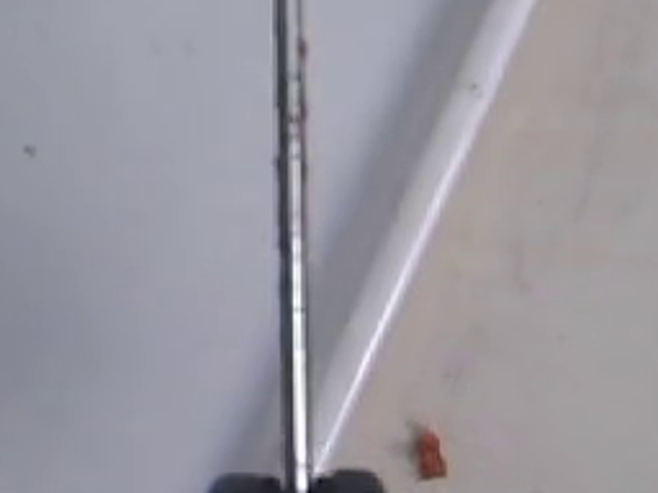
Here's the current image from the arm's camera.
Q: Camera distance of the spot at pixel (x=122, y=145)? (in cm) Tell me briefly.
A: Estimated at 24.9 cm.
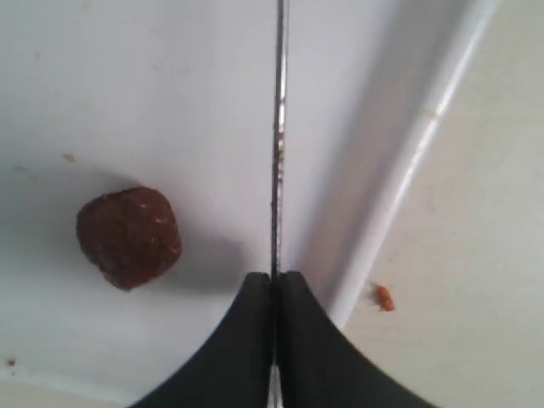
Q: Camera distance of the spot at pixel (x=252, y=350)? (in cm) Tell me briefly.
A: Estimated at 7.8 cm.
